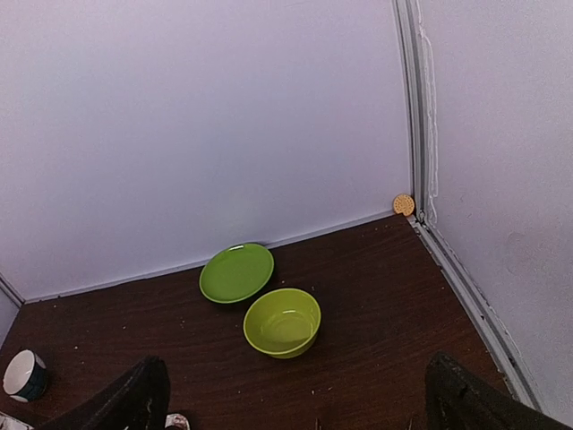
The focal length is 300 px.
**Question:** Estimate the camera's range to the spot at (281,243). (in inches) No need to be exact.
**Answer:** Close to 25in.

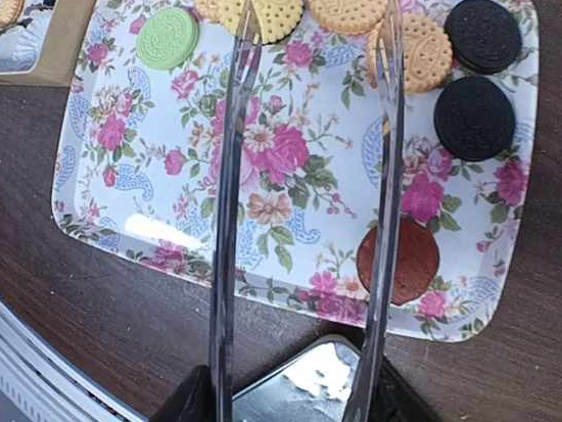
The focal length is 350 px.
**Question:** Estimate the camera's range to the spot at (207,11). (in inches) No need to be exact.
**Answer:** Close to 7in.

